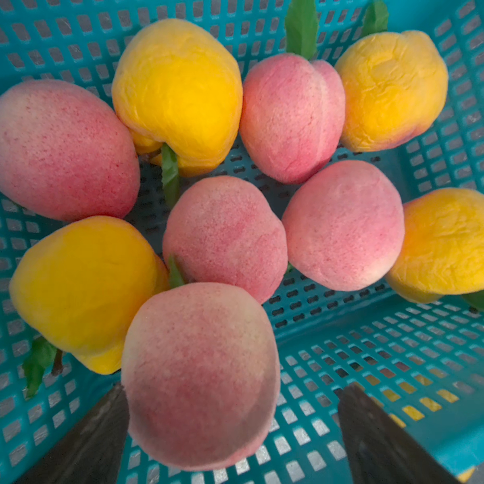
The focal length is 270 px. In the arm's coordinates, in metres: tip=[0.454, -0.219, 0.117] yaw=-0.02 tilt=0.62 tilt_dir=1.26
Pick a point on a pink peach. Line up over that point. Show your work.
Pink peach: at (59, 152)
Where the gripper would land: (231, 395)
Gap right in the image ≈ -0.075 m
Gap up in the image ≈ 0.095 m
Image right, in the arm's axes = (cos(yaw), sin(yaw)) = (cos(-0.02), sin(-0.02)) = (1.000, -0.020)
Image up, in the arm's axes = (-sin(yaw), cos(yaw)) = (0.020, 1.000)
Move = gap right * image right + gap up * image up = -0.075 * (1.000, -0.020) + 0.095 * (0.020, 1.000) = (-0.073, 0.097) m
Target = tip + move = (0.454, -0.219) + (-0.073, 0.097) = (0.381, -0.122) m
Length of the move = sqrt((-0.073)^2 + 0.097^2) = 0.121 m
Lined up to begin with (within 0.02 m)? 0.121 >= 0.02, so no
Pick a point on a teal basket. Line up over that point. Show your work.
Teal basket: at (473, 380)
Where the gripper would land: (231, 395)
Gap right in the image ≈ 0.130 m
Gap up in the image ≈ -0.010 m (measured in the arm's xy plane; from this camera angle, the point appears above the landing spot)
Image right, in the arm's axes = (cos(yaw), sin(yaw)) = (cos(-0.02), sin(-0.02)) = (1.000, -0.020)
Image up, in the arm's axes = (-sin(yaw), cos(yaw)) = (0.020, 1.000)
Move = gap right * image right + gap up * image up = 0.130 * (1.000, -0.020) + (-0.010) * (0.020, 1.000) = (0.130, -0.013) m
Target = tip + move = (0.454, -0.219) + (0.130, -0.013) = (0.584, -0.232) m
Length of the move = sqrt(0.130^2 + (-0.013)^2) = 0.131 m
Lined up to begin with (within 0.02 m)? 0.131 >= 0.02, so no
